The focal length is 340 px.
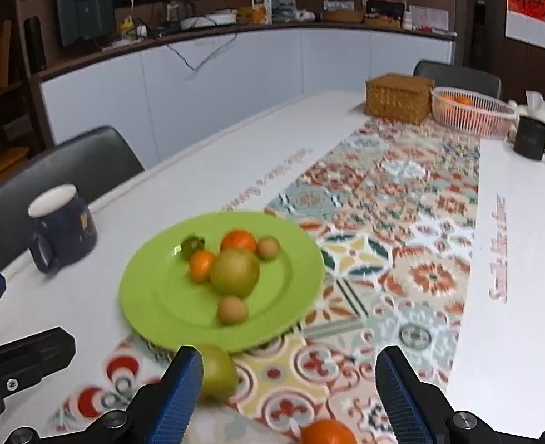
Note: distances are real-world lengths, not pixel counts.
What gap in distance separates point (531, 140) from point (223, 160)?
70.0 centimetres

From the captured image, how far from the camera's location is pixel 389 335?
0.288 m

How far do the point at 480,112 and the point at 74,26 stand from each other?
1.466 metres

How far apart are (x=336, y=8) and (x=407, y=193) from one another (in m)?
1.912

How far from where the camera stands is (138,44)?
102.1 centimetres

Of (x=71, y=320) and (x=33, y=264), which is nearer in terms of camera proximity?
(x=71, y=320)

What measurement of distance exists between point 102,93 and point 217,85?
56.4 centimetres

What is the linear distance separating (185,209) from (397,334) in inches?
13.70

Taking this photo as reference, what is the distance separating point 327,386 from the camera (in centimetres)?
25.0

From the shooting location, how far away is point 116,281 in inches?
14.81

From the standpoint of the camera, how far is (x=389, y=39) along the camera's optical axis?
1620mm

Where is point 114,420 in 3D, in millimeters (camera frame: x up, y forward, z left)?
(-48, 69, 41)

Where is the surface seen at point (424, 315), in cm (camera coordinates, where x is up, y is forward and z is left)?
(-8.9, 30.3, -14.8)

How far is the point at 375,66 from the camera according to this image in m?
1.744

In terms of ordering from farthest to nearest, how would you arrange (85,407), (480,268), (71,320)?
(480,268)
(71,320)
(85,407)

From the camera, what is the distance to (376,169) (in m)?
0.580

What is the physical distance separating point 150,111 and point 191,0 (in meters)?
0.894

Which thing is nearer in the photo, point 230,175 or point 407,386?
point 407,386

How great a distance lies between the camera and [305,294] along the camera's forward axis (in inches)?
12.44

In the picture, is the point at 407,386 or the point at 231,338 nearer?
the point at 407,386

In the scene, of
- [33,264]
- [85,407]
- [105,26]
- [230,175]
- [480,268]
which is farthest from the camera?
[105,26]

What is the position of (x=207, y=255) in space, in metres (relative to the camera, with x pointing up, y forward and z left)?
(-0.035, 0.352, 0.068)

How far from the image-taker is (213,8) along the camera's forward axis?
174.2 centimetres
